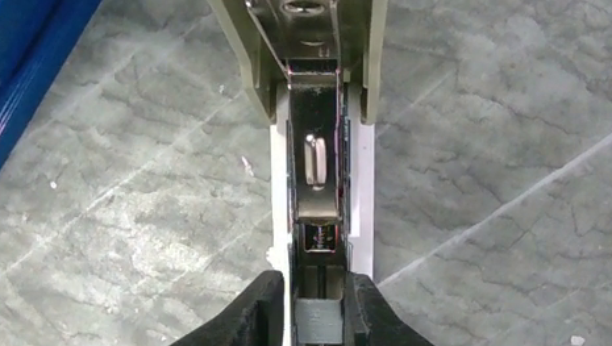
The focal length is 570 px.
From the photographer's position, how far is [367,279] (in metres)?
0.136

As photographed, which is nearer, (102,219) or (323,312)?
(323,312)

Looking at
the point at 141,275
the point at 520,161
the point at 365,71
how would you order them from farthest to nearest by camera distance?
the point at 141,275 → the point at 520,161 → the point at 365,71

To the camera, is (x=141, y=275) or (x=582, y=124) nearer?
(x=582, y=124)

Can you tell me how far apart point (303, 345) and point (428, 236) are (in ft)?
0.167

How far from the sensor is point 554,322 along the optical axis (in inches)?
6.77

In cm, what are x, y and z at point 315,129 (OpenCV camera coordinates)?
(0.2, -1.0, 13.1)

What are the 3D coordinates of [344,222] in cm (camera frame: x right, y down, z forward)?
(1.0, 1.3, 14.5)

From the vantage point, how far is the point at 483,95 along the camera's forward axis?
6.57 inches

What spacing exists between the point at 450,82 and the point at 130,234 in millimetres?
111

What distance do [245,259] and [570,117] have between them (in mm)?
108

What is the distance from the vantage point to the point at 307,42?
0.367 ft

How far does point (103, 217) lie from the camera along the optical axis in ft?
0.614

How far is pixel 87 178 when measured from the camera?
0.610 ft

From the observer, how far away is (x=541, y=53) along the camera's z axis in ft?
0.536

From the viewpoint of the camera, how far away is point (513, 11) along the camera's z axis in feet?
0.535

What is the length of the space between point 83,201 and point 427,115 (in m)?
0.112

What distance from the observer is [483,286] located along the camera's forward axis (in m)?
0.174

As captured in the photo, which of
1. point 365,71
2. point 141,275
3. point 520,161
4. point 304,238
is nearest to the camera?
point 365,71

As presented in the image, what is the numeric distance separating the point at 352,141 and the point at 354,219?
23 mm

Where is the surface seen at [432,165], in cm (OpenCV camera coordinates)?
(3.8, -0.2, 17.1)

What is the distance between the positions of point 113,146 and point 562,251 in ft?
0.469

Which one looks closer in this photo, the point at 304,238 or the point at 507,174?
the point at 304,238
